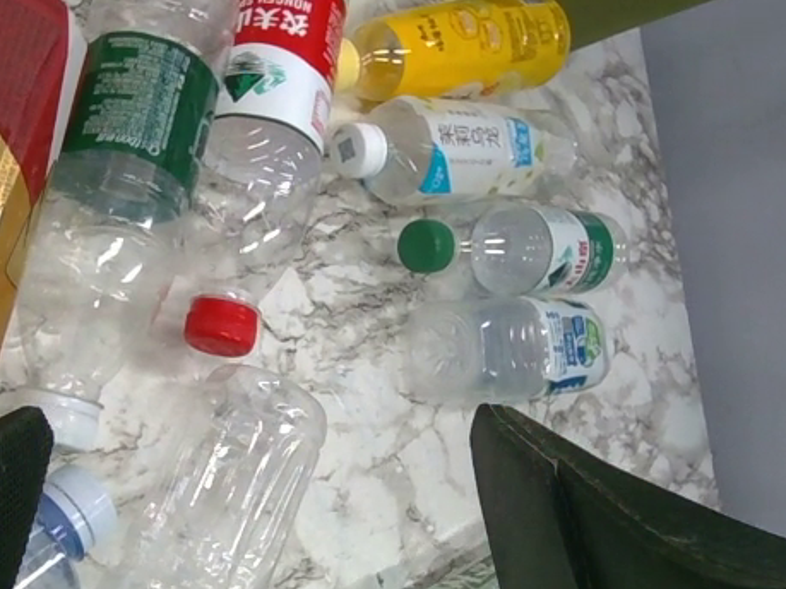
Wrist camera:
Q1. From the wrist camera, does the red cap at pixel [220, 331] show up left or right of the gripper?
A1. left

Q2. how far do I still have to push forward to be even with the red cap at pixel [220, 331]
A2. 4.9in

